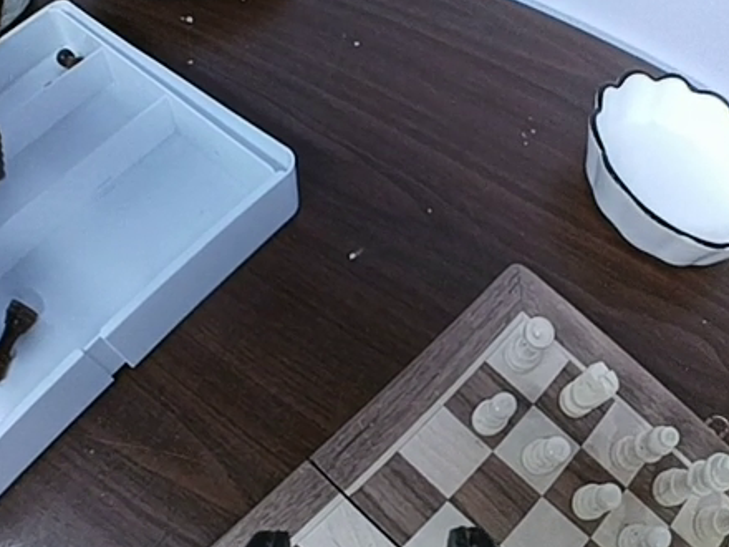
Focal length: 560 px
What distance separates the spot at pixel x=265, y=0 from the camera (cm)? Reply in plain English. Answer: Its depth is about 41.5 cm.
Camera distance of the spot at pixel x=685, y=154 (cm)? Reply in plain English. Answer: The spot at pixel x=685, y=154 sits about 34.4 cm away.
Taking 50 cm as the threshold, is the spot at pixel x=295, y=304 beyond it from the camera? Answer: no
